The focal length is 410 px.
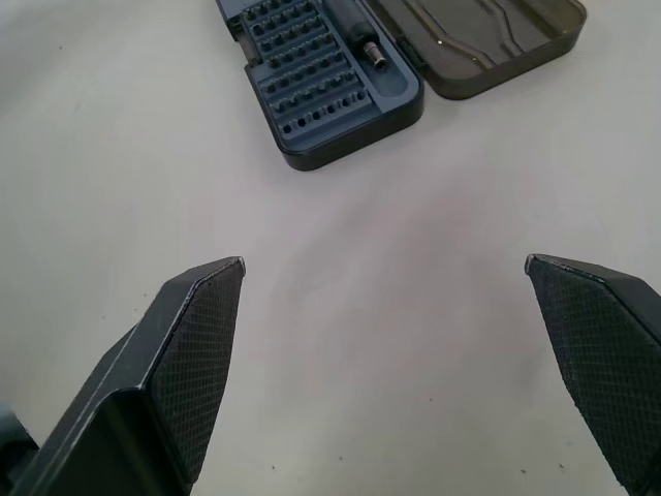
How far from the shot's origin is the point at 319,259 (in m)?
0.172

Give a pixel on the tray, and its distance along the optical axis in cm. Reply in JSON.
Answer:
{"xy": [319, 83], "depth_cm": 20.2}

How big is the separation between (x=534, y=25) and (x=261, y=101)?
0.453 feet

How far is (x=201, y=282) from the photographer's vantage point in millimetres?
77

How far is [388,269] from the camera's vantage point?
0.161 metres

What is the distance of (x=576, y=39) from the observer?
0.190 m

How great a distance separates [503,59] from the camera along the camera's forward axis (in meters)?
0.191

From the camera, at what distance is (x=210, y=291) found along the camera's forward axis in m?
0.079

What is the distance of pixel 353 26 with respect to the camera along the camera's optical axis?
211 mm

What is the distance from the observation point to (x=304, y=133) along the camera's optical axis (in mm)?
192

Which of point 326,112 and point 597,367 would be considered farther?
point 326,112

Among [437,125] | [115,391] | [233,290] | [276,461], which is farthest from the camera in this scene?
[437,125]

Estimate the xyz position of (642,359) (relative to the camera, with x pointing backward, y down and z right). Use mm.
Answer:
(-63, 18, 50)

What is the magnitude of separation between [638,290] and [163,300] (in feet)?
0.276

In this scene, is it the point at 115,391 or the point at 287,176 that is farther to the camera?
the point at 287,176

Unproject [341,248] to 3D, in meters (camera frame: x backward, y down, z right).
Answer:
(-0.173, 0.000, 0.007)

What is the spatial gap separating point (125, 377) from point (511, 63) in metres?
0.204

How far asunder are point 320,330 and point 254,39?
16.8cm
